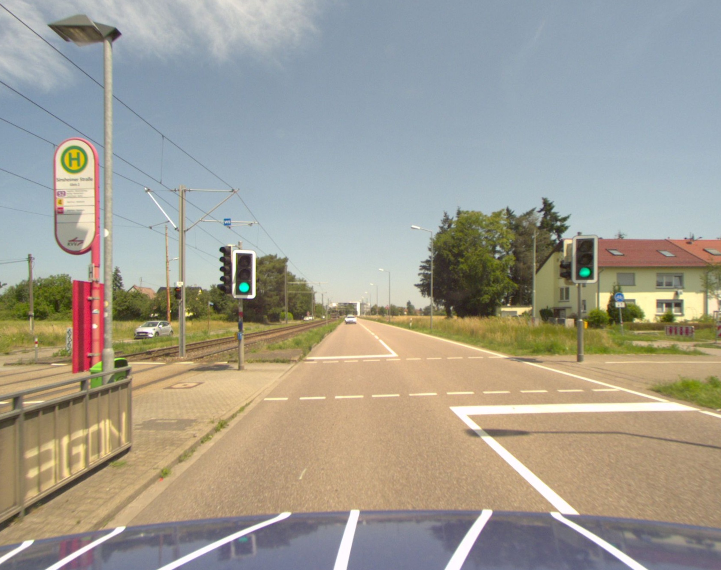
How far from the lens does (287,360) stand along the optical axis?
13.8 meters

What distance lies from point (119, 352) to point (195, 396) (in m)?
12.1

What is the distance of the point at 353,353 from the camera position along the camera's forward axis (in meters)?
16.3

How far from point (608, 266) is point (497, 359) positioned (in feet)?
108

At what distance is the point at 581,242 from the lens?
1119cm

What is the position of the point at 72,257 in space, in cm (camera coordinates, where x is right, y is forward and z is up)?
(-339, 461, 32)

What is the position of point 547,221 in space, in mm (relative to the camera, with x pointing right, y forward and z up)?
(32356, 69222, 10712)

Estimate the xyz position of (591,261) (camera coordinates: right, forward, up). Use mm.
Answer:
(6371, 10931, 615)

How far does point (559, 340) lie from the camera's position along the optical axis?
16.0 meters

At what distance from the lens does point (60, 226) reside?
4.66 m

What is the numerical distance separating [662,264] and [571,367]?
38.7 m

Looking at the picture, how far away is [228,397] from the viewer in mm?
8028

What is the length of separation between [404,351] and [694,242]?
151 feet

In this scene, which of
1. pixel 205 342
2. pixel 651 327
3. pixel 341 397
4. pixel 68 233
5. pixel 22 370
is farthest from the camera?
pixel 651 327

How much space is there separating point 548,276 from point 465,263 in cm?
1134

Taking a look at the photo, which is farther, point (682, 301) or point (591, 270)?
point (682, 301)

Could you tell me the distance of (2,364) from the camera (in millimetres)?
15317

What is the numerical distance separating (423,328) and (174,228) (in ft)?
85.8

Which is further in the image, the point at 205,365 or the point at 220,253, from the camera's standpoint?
the point at 205,365

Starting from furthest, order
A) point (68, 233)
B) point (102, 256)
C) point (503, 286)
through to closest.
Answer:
point (503, 286), point (68, 233), point (102, 256)

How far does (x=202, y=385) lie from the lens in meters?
9.57

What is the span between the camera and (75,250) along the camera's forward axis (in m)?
4.61
